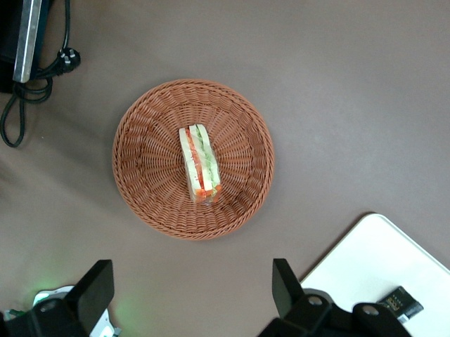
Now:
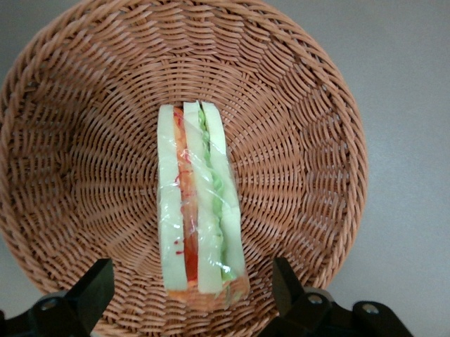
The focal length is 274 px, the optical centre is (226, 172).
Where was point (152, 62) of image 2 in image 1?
[172, 110]
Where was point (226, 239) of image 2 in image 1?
[212, 173]
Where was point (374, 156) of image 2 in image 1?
[283, 135]
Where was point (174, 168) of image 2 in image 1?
[190, 153]
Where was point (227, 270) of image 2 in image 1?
[213, 182]
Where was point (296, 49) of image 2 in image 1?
[231, 98]
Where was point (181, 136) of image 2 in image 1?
[190, 141]
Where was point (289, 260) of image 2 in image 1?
[250, 190]
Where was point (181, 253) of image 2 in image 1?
[197, 179]
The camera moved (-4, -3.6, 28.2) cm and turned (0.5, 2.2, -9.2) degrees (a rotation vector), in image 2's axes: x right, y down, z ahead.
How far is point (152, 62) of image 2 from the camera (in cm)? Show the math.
In image 1: (172, 110)
Lens distortion: small
Corrected for the turn = (172, 110) rotated by (-0.5, -2.2, 9.2) degrees = (172, 103)
Disparity in y = 103 − 62 = 41 px
Pixels from centre = 103 − 172 = -69 px
Depth = (focal length × move down − pixels from centre × move ahead) / disparity = (274 × (-3.6) − (-69) × 28.2) / 41 = (-986.4 − (-1945.8)) / 41 = 959.4 / 41 = 23.4 cm
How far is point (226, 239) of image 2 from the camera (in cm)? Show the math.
In image 1: (212, 173)
Lens distortion: small
Corrected for the turn = (212, 173) rotated by (-0.5, -2.2, 9.2) degrees = (201, 172)
Disparity in y = 172 − 239 = -67 px
Pixels from centre = 172 − 172 = 0 px
Depth = (focal length × move down − pixels from centre × move ahead) / disparity = (274 × (-3.6) − 0 × 28.2) / (-67) = (-986.4 − 0) / (-67) = -986.4 / (-67) = 14.7 cm
